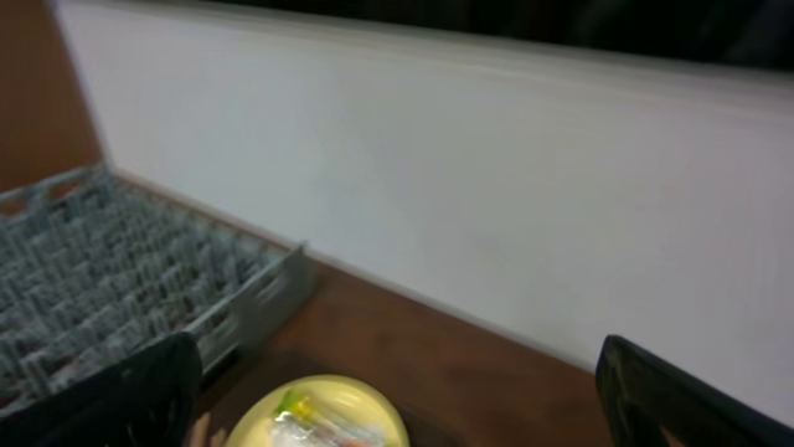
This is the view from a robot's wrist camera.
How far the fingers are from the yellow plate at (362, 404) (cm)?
roughly 40.6 cm

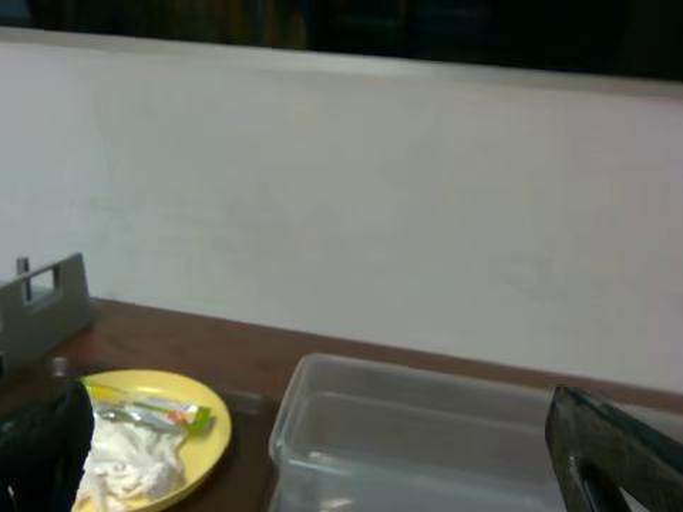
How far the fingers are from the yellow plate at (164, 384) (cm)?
roughly 41.4 cm

